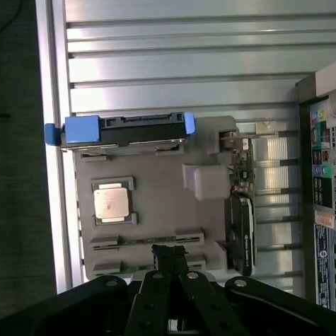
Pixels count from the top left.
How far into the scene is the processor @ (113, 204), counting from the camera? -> 35.2 cm.
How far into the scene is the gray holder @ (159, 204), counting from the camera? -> 36.9 cm.
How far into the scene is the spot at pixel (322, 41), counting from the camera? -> 39.3 cm.
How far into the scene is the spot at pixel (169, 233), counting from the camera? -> 37.1 cm.
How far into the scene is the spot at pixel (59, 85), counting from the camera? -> 36.5 cm.
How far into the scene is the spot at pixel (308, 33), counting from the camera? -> 39.3 cm.
